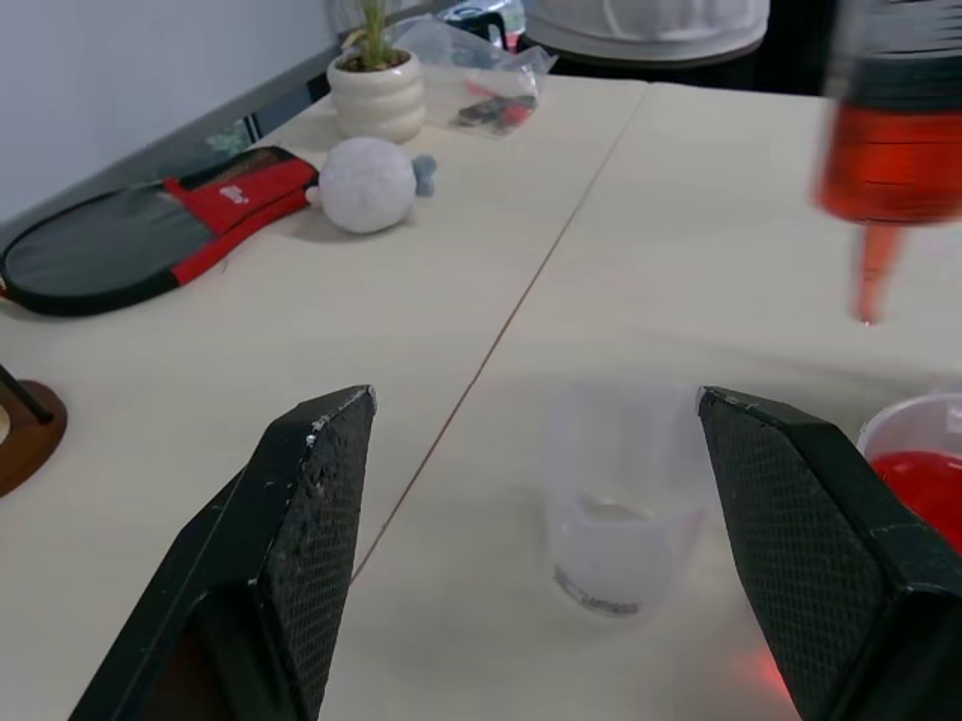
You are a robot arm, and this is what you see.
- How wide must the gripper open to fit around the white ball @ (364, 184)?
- 3.1 inches
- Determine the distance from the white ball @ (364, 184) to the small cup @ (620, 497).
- 12.2 inches
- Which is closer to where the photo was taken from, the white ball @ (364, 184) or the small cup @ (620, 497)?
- the small cup
